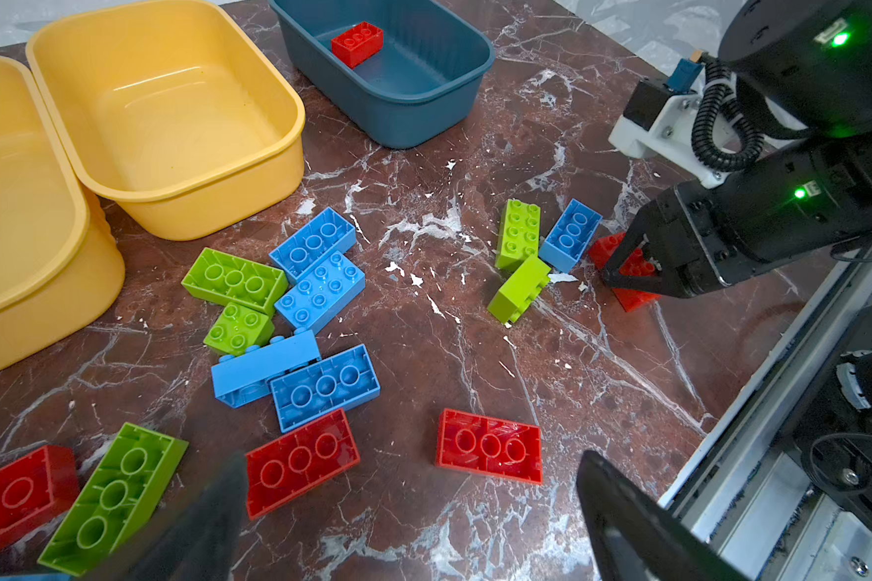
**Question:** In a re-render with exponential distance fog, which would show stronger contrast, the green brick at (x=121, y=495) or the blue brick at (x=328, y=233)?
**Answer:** The green brick.

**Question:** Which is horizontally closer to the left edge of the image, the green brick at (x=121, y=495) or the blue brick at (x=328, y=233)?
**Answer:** The green brick.

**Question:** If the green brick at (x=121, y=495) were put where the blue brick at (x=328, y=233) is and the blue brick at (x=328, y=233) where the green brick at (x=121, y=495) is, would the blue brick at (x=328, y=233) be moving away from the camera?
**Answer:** No.

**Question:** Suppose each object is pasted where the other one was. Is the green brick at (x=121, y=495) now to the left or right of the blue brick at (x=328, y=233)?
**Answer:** Right.

